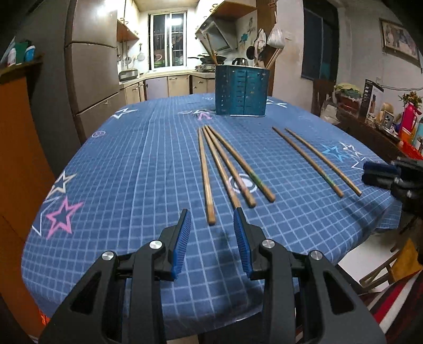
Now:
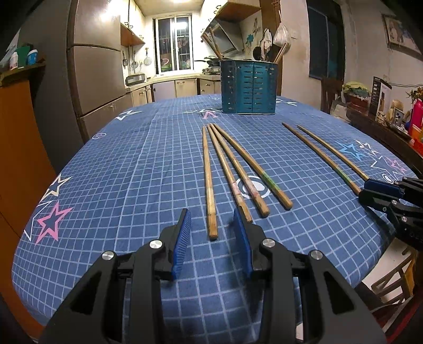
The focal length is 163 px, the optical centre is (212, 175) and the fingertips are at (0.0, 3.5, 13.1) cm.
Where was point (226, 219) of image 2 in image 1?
[221, 209]
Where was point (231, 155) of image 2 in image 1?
[224, 156]
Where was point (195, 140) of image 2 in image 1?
[192, 140]
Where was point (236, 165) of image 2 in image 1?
[229, 164]
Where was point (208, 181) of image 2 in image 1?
[205, 178]
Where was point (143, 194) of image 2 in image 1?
[150, 189]
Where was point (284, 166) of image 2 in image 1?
[270, 166]
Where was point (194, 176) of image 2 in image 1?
[193, 174]
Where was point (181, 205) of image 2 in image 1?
[184, 198]
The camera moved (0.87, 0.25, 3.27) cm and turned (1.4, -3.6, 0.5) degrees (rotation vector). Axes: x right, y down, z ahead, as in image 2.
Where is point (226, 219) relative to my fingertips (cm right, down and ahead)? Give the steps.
Same point in image 1: (221, 209)
Lens distortion: small
With the camera's turn undone = (221, 209) rotated by (-1.4, 3.6, -0.5) degrees = (232, 213)
Shift in x = 232 − 226 = 6 px, too small to triangulate
Depth ≈ 13.1 cm
Right of the camera = (x − centre x) × depth / focal length = (226 − 212) × 13.1 / 163 = 1.1 cm
Down from the camera = (y − centre y) × depth / focal length = (219 − 175) × 13.1 / 163 = 3.5 cm
From the fingertips = (right, down, depth) − fingertips = (1.1, 3.5, 13.1) − (0.0, 3.5, 13.1) = (1.1, 0.0, 0.0) cm
Is that point where the fingertips would close? yes
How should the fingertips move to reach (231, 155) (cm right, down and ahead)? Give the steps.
Same point in image 1: (224, 156)
Lens distortion: small
With the camera's turn undone = (224, 156) rotated by (-1.4, 3.6, -0.5) degrees = (234, 160)
Shift in y = 160 − 155 = 5 px, too small to triangulate
Depth ≈ 20.7 cm
Right of the camera = (x − centre x) × depth / focal length = (231 − 212) × 20.7 / 163 = 2.4 cm
Down from the camera = (y − centre y) × depth / focal length = (155 − 175) × 20.7 / 163 = -2.5 cm
From the fingertips = (right, down, depth) − fingertips = (2.4, -2.5, 20.7) − (0.0, 3.5, 13.1) = (2.4, -6.0, 7.6) cm
Is that point where the fingertips would close? no
